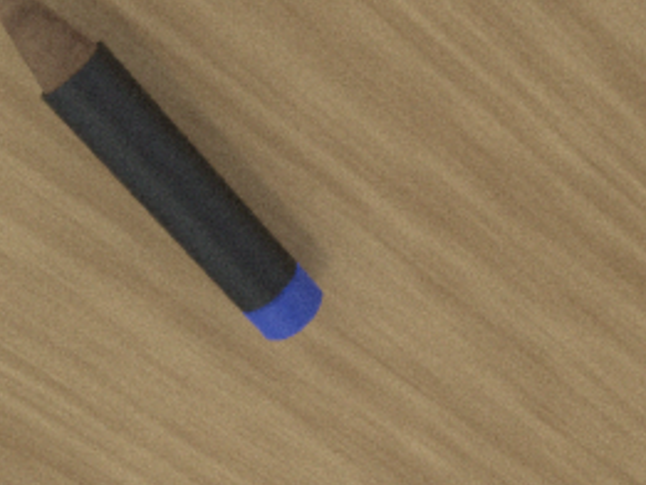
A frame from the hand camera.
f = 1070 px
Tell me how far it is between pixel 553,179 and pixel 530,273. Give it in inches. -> 0.9in.
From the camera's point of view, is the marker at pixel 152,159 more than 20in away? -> Nope.
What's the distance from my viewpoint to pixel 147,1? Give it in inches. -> 8.6in.
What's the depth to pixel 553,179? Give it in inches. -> 9.6in.
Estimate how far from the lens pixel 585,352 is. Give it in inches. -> 10.5in.
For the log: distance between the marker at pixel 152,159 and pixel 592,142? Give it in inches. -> 3.8in.
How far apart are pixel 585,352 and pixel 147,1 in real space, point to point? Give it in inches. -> 5.3in.
